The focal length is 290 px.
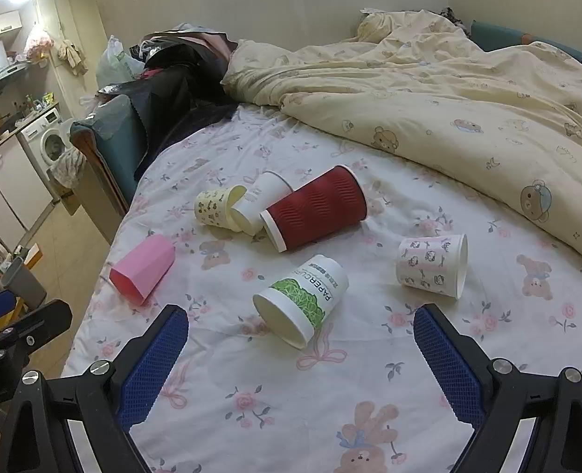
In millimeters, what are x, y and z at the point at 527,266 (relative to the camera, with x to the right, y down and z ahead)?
(284, 39, 258)

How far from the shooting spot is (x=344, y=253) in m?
0.364

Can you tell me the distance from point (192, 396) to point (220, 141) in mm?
605

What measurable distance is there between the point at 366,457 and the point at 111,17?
209.9 centimetres

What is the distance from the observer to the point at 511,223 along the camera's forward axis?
307mm

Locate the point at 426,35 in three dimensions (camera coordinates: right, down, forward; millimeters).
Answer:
(541, -805, 850)

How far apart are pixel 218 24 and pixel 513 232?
1641mm

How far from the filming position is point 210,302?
1.131ft

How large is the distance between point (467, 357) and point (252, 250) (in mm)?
343

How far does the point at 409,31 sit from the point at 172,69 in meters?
0.979

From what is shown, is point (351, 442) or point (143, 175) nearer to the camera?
point (351, 442)

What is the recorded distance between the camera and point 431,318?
99 mm

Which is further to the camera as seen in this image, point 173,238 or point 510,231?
point 173,238

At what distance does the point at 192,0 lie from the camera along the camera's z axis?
111.6 centimetres

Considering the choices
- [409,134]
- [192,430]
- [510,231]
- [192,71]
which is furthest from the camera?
[192,71]

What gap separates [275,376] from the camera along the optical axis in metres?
0.263

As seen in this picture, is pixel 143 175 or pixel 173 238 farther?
pixel 143 175

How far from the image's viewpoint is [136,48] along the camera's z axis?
106.0 cm

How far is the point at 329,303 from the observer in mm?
272

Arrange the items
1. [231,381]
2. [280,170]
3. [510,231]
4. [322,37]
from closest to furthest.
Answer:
[231,381]
[510,231]
[280,170]
[322,37]

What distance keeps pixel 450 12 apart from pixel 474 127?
4.388 ft

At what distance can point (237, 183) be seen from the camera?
1.711 feet

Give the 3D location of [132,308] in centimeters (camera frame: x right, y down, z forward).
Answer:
(-22.3, 10.2, 35.0)
